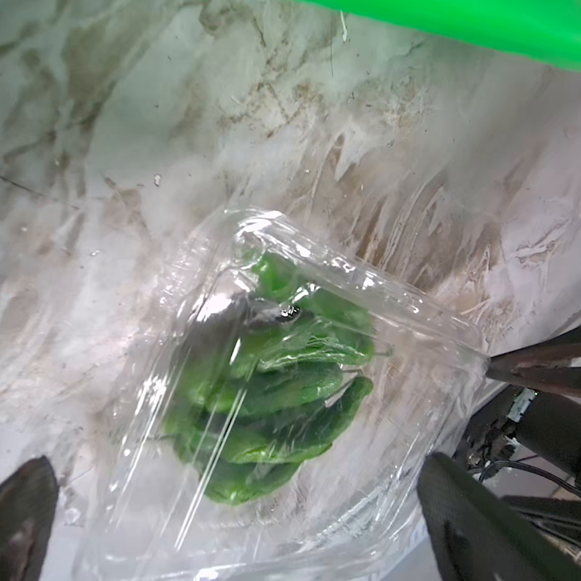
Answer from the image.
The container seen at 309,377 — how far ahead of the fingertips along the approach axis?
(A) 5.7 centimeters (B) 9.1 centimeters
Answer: (B)
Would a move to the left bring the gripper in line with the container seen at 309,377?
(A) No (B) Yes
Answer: (A)
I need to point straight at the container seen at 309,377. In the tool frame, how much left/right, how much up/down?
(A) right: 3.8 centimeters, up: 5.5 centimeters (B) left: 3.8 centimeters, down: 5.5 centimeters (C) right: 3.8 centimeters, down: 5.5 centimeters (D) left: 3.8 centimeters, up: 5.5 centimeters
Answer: (C)
